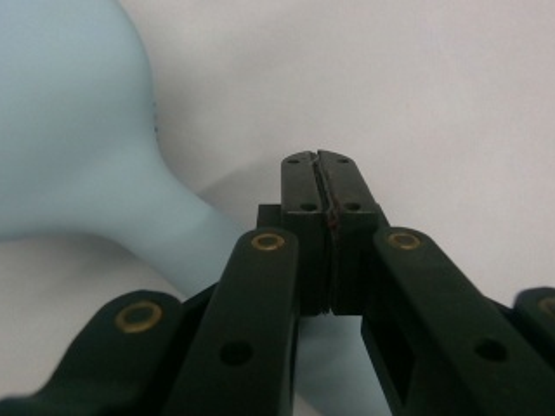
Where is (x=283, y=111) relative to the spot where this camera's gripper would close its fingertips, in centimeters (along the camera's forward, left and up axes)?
(1.9, 0.8, 2.8)

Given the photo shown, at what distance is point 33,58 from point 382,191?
3.94 inches

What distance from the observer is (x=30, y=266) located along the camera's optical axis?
0.12 metres

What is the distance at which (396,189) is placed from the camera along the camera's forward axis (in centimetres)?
12.5

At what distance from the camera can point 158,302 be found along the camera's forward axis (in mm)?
65

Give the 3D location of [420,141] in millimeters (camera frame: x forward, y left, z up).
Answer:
(128, -49, 23)

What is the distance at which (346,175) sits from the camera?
0.311 feet

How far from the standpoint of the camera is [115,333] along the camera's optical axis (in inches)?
2.28

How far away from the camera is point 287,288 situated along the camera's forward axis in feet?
0.21

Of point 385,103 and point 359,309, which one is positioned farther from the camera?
point 385,103

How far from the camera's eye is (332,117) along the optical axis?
5.00 inches

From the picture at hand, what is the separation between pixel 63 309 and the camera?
4.54 inches

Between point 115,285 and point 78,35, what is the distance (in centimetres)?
7.0

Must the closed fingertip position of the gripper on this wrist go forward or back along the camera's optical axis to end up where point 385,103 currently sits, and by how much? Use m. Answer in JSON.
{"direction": "forward", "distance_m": 0.021}

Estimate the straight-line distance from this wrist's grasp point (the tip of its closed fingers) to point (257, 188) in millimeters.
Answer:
22

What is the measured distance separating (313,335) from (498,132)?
0.317ft

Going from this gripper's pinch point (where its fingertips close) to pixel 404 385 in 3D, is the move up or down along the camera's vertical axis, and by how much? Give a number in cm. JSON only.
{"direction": "down", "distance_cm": 3.7}

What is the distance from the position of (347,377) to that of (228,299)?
58 millimetres

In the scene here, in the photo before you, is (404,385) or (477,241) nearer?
(404,385)

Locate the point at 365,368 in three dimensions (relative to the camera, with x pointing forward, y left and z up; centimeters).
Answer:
(10.3, -2.4, -4.4)

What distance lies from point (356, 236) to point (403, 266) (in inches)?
0.56

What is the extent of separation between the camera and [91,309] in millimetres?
116

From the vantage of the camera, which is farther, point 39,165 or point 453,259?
point 453,259

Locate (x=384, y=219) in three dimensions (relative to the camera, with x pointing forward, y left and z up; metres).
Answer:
(0.085, -0.024, -0.003)

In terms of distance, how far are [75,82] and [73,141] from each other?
0.042 ft
